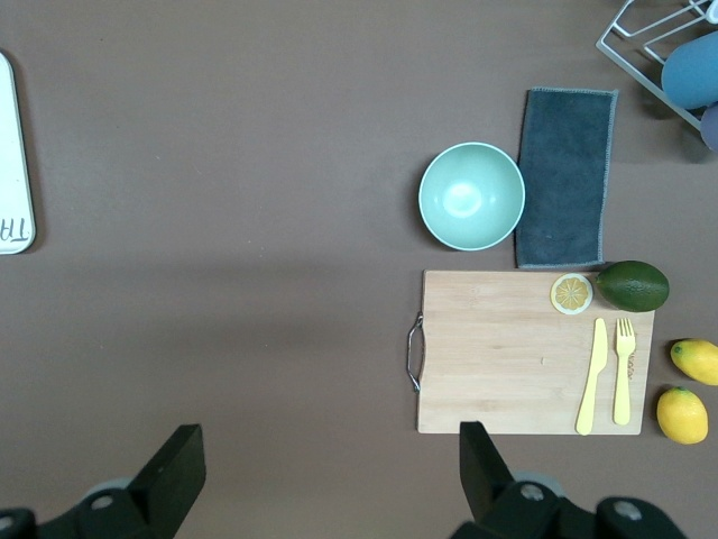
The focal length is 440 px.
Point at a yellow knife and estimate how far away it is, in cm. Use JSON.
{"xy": [599, 356], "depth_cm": 61.2}
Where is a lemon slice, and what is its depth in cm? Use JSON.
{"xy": [572, 291], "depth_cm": 59.7}
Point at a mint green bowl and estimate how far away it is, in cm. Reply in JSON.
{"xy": [472, 193], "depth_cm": 57.8}
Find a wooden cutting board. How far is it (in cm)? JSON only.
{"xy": [507, 358], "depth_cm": 61.2}
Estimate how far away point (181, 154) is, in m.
0.57
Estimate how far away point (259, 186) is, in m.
0.58
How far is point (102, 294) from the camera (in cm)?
59.7
